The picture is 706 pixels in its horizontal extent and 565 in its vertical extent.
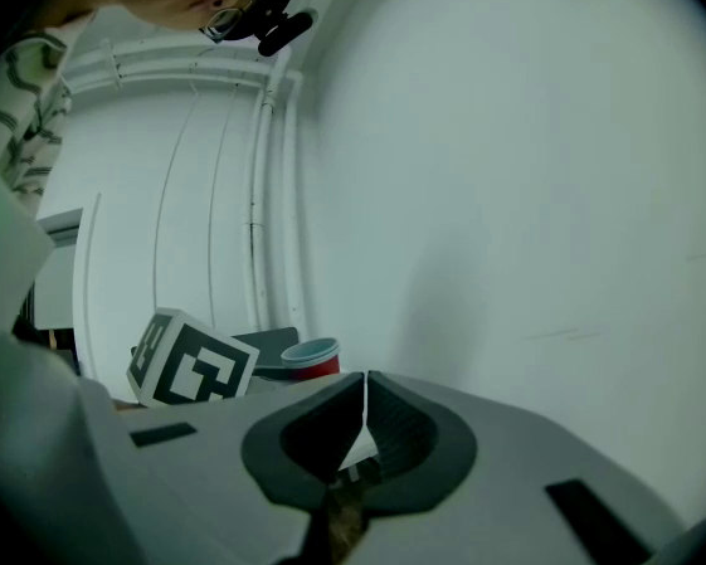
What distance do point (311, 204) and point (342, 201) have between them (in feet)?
1.013

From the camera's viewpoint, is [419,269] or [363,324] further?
[363,324]

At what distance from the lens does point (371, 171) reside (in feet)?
2.353

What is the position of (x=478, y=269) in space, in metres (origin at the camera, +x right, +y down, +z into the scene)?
(0.294, -0.030, 0.393)

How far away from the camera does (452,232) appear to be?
1.463 ft

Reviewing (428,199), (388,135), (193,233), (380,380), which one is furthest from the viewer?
(193,233)

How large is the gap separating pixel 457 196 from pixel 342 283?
669mm

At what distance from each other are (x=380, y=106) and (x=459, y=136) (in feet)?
1.537

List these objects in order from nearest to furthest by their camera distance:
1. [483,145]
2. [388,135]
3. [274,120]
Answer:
[483,145]
[388,135]
[274,120]

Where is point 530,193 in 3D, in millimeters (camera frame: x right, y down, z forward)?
(353, -182, 271)

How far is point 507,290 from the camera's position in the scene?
1.099ft

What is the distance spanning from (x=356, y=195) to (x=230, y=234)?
2.240ft

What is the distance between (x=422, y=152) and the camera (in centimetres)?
49.7

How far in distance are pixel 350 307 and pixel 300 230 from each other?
1.819ft

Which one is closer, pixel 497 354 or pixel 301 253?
pixel 497 354

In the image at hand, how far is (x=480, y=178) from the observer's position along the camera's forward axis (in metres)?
0.361

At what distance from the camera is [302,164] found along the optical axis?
1148 millimetres

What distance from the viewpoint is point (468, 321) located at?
1.378ft

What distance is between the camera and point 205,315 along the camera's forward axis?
81.6cm

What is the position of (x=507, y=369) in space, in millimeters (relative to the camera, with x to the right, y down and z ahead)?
(347, 199, 331)

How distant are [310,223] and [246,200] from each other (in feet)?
1.268

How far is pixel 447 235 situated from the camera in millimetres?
459

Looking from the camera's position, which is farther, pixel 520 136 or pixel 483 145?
pixel 483 145
